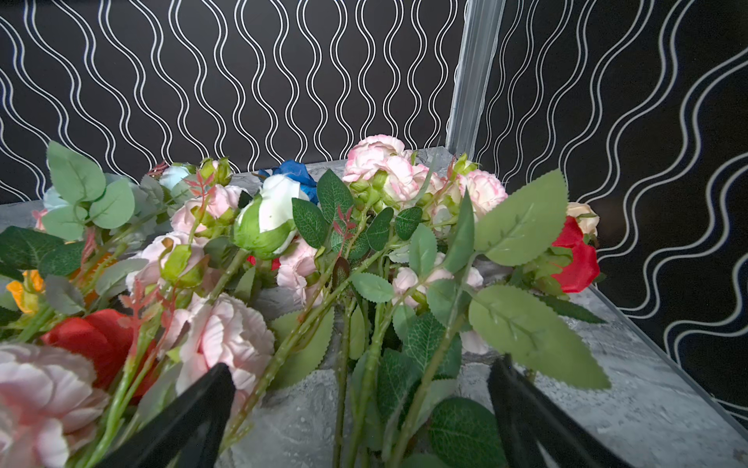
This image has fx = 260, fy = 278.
How far do I need to slide sideways to line up with the red rose @ [580, 273]?
=> 7.0 inches to the right
wrist view, how much up or down to line the jaws with the pink bloom @ [53, 405]?
=> 1.2 inches down
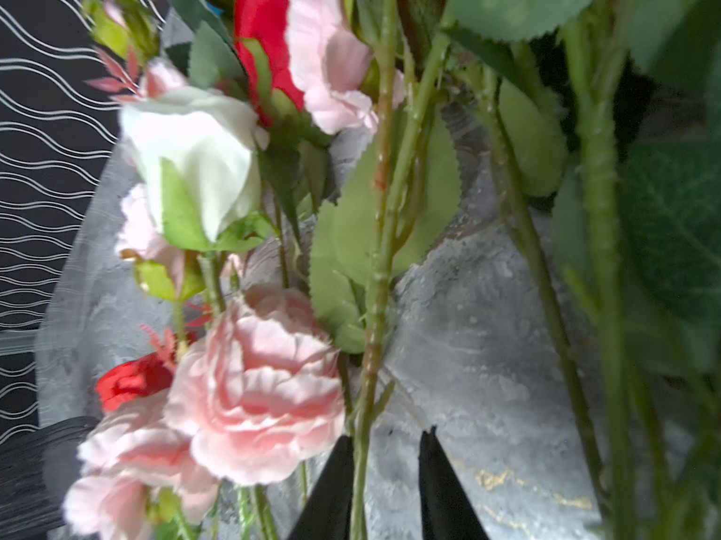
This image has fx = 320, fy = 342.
How far do I need to slide sideways to line up with the pink bloom @ [256, 391]?
=> 1.8 inches to the left
wrist view, how much up or down to line the jaws with the pink bloom @ [256, 391]?
=> 0.2 inches up
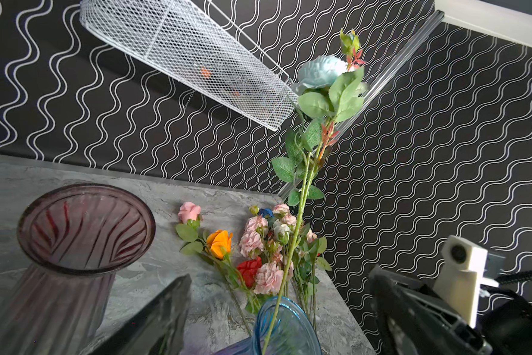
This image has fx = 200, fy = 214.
How far do I need to slide sideways to line up with the maroon vase?
=> 8.2 inches to the left
